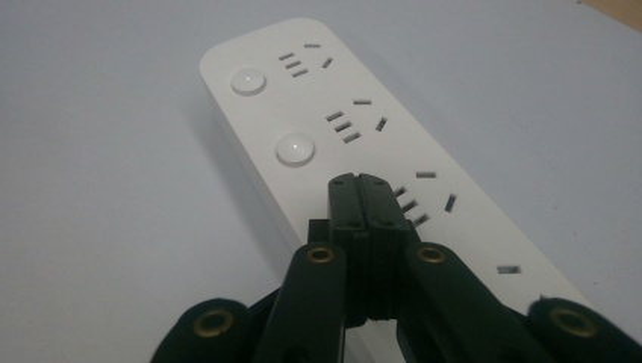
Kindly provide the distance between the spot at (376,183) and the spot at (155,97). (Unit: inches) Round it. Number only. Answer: 6
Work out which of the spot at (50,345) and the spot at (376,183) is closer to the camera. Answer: spot at (376,183)
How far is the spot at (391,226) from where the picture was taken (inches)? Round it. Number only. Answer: 3
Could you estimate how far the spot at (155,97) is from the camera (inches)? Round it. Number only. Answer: 7
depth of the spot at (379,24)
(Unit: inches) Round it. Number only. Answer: 9
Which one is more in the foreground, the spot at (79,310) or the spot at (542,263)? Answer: spot at (542,263)
